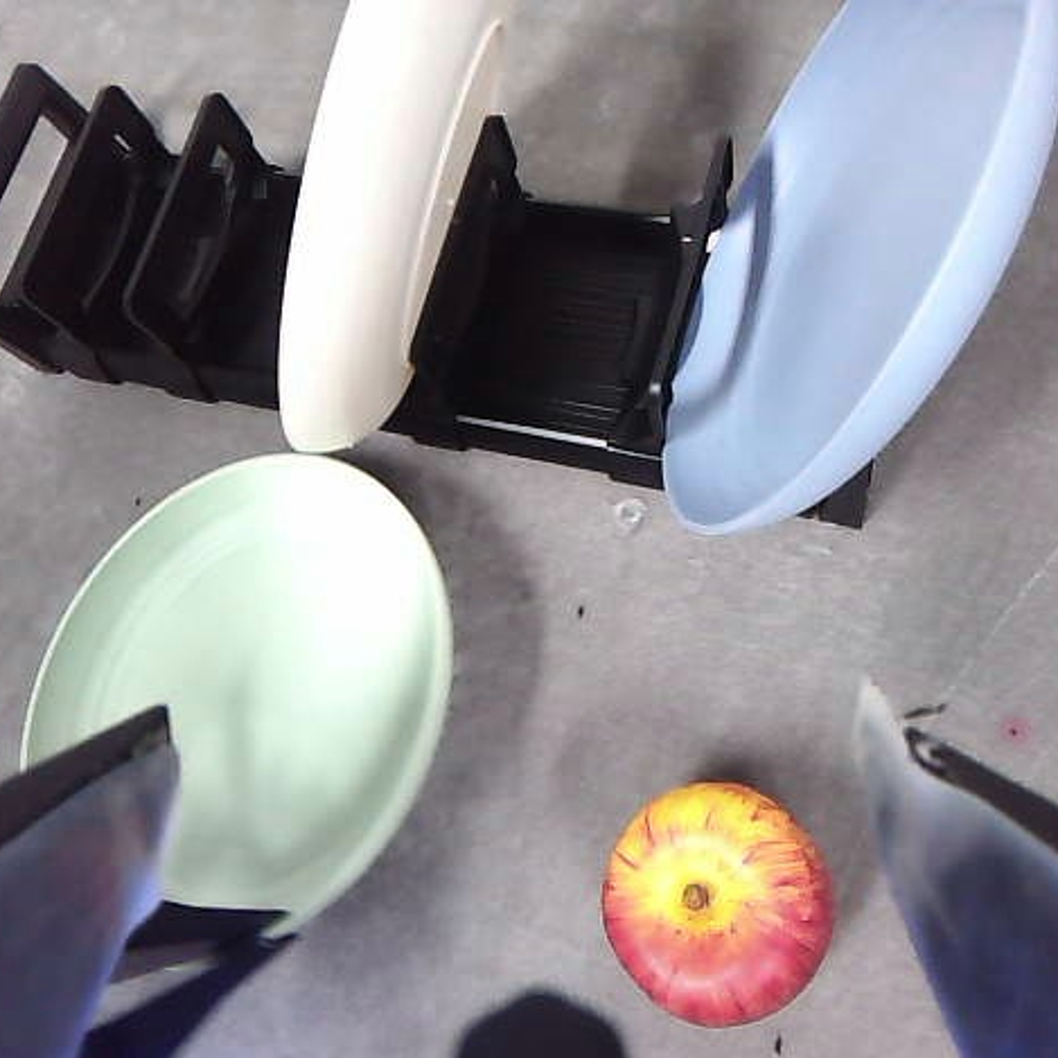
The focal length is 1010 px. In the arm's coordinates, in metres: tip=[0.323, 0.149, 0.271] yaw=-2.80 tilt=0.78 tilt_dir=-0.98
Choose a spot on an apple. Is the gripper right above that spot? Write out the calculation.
Apple: at (716, 905)
Spot straight below the gripper: (669, 853)
Gap right in the picture ≈ 0.013 m
Gap up in the picture ≈ -0.015 m
Picture right, in the arm's axes = (cos(yaw), sin(yaw)) = (cos(-2.80), sin(-2.80)) = (-0.942, -0.335)
Picture up, in the arm's axes = (-sin(yaw), cos(yaw)) = (0.335, -0.942)
Move = gap right × picture right + gap up × picture up = 0.013 × (-0.942, -0.335) + (-0.015) × (0.335, -0.942) = (-0.017, 0.010) m
New position = tip + move = (0.323, 0.149) + (-0.017, 0.010) = (0.306, 0.159) m
Distance to move = √((-0.017)² + 0.010²) = 0.01972 m
Lined up (within 0.02 m)? 0.01972 < 0.02, so yes
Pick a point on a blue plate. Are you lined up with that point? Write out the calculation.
Blue plate: at (869, 251)
Spot straight below the gripper: (669, 853)
Gap right in the picture ≈ 0.073 m
Gap up in the picture ≈ 0.173 m
Picture right, in the arm's axes = (cos(yaw), sin(yaw)) = (cos(-2.80), sin(-2.80)) = (-0.942, -0.335)
Picture up, in the arm's axes = (-sin(yaw), cos(yaw)) = (0.335, -0.942)
Move = gap right × picture right + gap up × picture up = 0.073 × (-0.942, -0.335) + 0.173 × (0.335, -0.942) = (-0.011, -0.187) m
New position = tip + move = (0.323, 0.149) + (-0.011, -0.187) = (0.312, -0.038) m
Distance to move = √((-0.011)² + (-0.187)²) = 0.187 m
Lined up (within 0.02 m)? 0.187 ≥ 0.02, so no
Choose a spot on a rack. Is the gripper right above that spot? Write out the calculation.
Rack: at (553, 296)
Spot straight below the gripper: (669, 853)
Gap right in the picture ≈ -0.043 m
Gap up in the picture ≈ 0.234 m
Picture right, in the arm's axes = (cos(yaw), sin(yaw)) = (cos(-2.80), sin(-2.80)) = (-0.942, -0.335)
Picture up, in the arm's axes = (-sin(yaw), cos(yaw)) = (0.335, -0.942)
Move = gap right × picture right + gap up × picture up = -0.043 × (-0.942, -0.335) + 0.234 × (0.335, -0.942) = (0.119, -0.206) m
New position = tip + move = (0.323, 0.149) + (0.119, -0.206) = (0.442, -0.057) m
Distance to move = √(0.119² + (-0.206)²) = 0.238 m
Lined up (within 0.02 m)? 0.238 ≥ 0.02, so no
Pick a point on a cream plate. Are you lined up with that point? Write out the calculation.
Cream plate: at (377, 215)
Spot straight below the gripper: (669, 853)
Gap right in the picture ≈ -0.061 m
Gap up in the picture ≈ 0.160 m
Picture right, in the arm's axes = (cos(yaw), sin(yaw)) = (cos(-2.80), sin(-2.80)) = (-0.942, -0.335)
Picture up, in the arm's axes = (-sin(yaw), cos(yaw)) = (0.335, -0.942)
Move = gap right × picture right + gap up × picture up = -0.061 × (-0.942, -0.335) + 0.160 × (0.335, -0.942) = (0.111, -0.130) m
New position = tip + move = (0.323, 0.149) + (0.111, -0.130) = (0.434, 0.019) m
Distance to move = √(0.111² + (-0.130)²) = 0.171 m
Lined up (within 0.02 m)? 0.171 ≥ 0.02, so no
